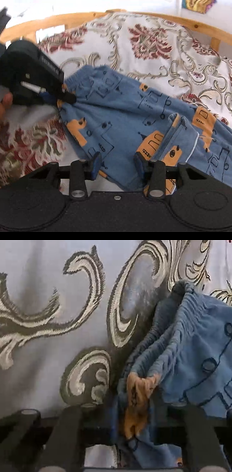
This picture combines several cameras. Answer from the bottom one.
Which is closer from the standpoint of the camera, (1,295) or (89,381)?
(1,295)

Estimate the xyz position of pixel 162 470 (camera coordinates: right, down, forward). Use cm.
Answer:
(1.1, 2.9, 6.5)

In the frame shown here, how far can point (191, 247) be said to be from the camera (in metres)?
0.202

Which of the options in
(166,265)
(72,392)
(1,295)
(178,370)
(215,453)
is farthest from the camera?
(166,265)

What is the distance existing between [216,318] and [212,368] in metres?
0.034

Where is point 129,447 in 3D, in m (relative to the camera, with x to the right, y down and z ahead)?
(0.006, 0.048, 0.138)

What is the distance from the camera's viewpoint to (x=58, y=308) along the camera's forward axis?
115 millimetres

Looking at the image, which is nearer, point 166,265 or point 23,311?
point 23,311

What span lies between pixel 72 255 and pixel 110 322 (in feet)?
0.136

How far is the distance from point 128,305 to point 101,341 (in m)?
0.029

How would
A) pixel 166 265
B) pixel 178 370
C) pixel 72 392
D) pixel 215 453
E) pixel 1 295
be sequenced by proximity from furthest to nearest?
pixel 166 265
pixel 178 370
pixel 72 392
pixel 1 295
pixel 215 453

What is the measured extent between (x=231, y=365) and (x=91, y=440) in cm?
11.4

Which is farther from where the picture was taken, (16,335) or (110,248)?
(110,248)

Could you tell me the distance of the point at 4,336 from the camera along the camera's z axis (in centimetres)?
9.4

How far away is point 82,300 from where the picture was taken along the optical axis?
12.5 centimetres

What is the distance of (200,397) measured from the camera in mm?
157

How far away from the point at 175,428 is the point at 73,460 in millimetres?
40

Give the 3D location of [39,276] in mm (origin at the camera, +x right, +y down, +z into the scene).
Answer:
(-31, -31, 105)

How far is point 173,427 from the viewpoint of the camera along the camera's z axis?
0.093m

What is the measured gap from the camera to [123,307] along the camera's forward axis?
0.490 feet

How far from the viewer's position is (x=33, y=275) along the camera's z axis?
103 mm

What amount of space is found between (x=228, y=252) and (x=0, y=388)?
0.284 meters

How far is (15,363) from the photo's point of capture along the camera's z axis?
99 millimetres
